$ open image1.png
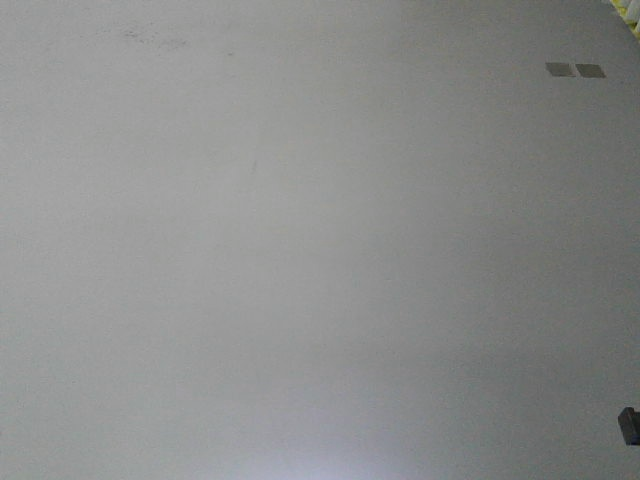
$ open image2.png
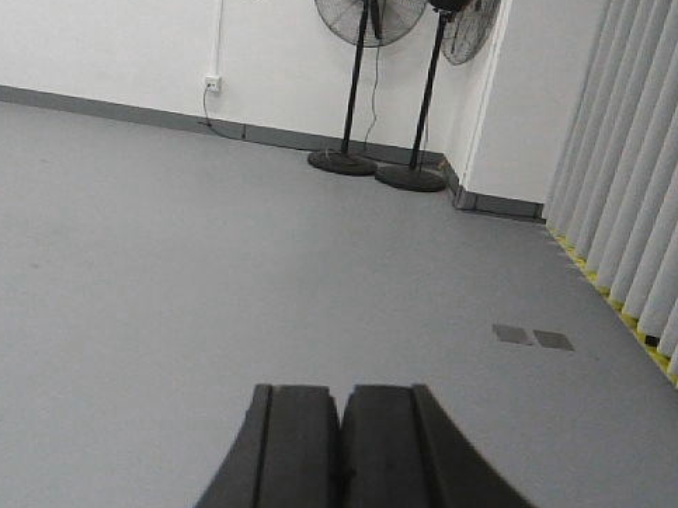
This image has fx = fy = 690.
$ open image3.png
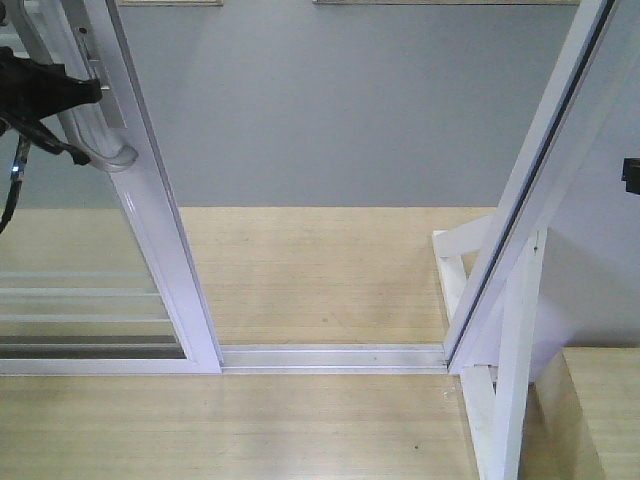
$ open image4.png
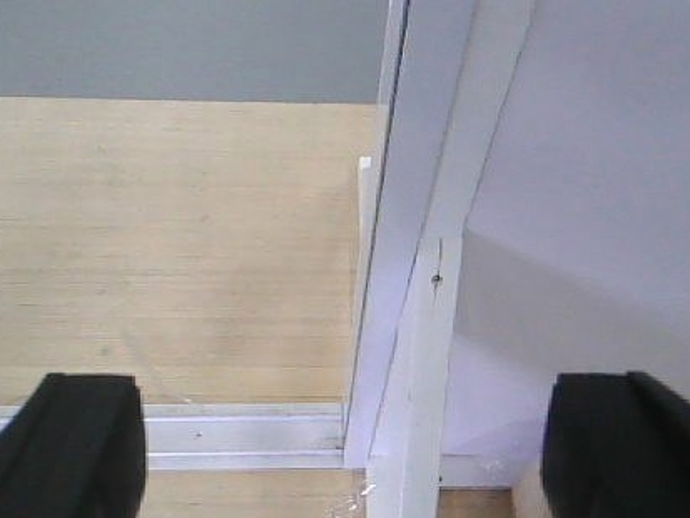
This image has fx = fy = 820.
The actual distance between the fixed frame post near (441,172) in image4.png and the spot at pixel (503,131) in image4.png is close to 0.05 metres.
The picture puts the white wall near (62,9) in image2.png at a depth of 3.81 metres.
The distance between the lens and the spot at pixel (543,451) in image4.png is 0.15 metres.
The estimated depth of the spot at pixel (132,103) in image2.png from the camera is 3.98 metres.
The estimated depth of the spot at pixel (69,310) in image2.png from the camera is 1.95 metres.
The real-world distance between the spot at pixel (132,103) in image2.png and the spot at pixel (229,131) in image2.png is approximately 0.57 metres.
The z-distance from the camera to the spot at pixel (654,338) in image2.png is 2.28 metres.
